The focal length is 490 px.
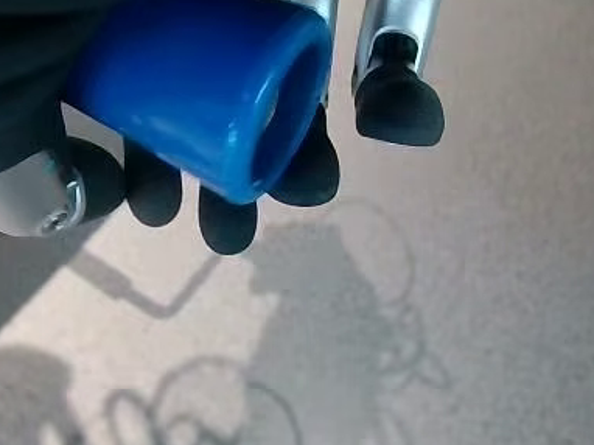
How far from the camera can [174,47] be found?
7.7 cm

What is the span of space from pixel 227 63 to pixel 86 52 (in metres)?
0.026

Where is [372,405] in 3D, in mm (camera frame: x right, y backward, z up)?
(59, -419, -147)

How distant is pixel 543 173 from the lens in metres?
0.526

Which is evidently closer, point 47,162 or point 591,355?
point 47,162

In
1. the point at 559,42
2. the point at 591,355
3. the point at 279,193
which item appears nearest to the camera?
the point at 279,193

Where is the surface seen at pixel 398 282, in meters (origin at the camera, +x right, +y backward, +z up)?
(0.091, -0.462, -0.053)

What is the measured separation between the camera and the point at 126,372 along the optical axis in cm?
39.5

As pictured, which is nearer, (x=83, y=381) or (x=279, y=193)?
(x=279, y=193)

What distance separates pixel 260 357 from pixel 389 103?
0.339m

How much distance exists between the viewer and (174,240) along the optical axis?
1.429 ft

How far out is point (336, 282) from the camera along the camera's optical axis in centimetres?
45.4

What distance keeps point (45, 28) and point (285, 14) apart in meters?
0.039

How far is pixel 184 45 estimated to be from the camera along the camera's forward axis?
7.7cm

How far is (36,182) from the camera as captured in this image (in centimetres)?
8.4

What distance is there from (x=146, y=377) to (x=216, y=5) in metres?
0.373

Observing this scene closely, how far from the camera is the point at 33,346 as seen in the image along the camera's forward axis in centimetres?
38.3

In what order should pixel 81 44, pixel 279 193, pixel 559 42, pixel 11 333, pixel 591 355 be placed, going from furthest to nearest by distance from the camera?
pixel 559 42, pixel 591 355, pixel 11 333, pixel 279 193, pixel 81 44

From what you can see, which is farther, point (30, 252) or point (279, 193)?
point (30, 252)

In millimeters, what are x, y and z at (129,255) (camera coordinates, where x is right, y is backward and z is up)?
(-147, -422, -30)

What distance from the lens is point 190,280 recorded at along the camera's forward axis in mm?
428

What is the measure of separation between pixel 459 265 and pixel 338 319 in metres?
0.127

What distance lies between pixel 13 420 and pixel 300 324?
9.36 inches
